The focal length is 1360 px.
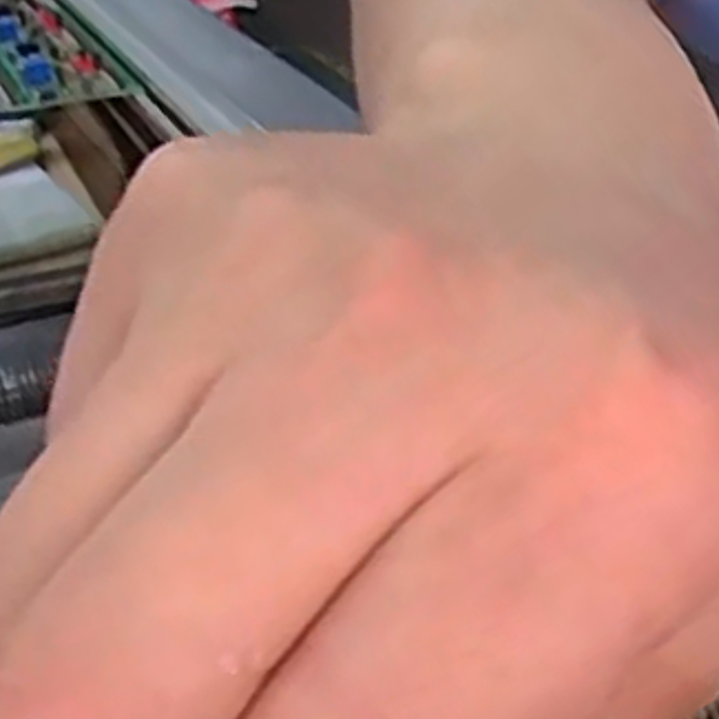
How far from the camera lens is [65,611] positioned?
106 mm

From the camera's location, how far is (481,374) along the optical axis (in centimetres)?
11.3

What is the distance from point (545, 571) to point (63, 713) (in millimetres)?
39

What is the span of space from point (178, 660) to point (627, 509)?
38 mm

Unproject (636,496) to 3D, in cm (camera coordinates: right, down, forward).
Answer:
(2.2, 1.1, 10.9)

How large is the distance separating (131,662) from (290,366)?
0.092 feet

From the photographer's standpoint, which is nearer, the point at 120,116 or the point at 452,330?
the point at 452,330

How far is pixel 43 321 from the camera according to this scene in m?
0.58

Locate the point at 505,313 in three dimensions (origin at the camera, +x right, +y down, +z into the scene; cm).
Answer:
(1.2, -0.4, 11.6)

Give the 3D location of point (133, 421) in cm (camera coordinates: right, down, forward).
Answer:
(-2.0, 0.5, 11.9)

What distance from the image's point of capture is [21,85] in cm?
52.9

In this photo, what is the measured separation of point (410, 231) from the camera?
0.12m

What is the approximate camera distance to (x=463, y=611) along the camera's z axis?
4.19 inches

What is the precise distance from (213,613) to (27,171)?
0.69m

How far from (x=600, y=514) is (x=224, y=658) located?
0.105ft

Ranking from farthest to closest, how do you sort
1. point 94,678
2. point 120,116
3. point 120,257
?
point 120,116 > point 120,257 > point 94,678

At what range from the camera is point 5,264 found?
649 millimetres

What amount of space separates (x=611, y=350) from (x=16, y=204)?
62.4 cm

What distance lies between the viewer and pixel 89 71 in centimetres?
52.9

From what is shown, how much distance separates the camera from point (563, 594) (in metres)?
0.11

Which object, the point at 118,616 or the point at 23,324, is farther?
the point at 23,324

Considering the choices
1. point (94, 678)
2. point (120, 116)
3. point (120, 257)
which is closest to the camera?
point (94, 678)
